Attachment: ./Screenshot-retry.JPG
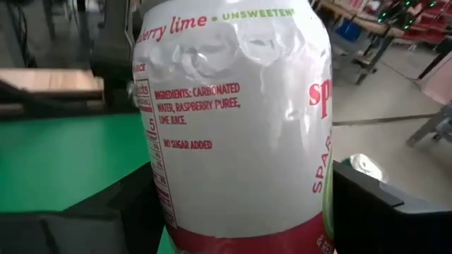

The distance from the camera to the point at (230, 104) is 6.0 cm.
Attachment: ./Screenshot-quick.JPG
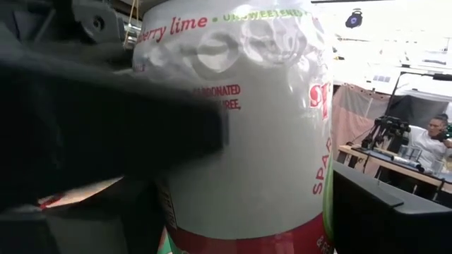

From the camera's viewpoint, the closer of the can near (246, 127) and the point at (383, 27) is the can near (246, 127).
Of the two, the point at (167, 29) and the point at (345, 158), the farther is the point at (345, 158).
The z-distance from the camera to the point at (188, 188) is 6.7 cm.
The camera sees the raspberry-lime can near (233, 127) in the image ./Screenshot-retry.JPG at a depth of 6.1 cm.
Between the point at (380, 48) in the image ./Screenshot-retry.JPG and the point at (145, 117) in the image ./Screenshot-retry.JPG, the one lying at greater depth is the point at (380, 48) in the image ./Screenshot-retry.JPG.
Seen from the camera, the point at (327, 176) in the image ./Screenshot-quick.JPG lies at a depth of 7.4 cm.
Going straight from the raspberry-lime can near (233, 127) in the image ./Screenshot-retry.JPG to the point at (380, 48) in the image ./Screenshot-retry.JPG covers 387.8 cm.
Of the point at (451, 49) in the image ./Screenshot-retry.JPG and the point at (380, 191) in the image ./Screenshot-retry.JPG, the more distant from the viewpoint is the point at (451, 49) in the image ./Screenshot-retry.JPG.
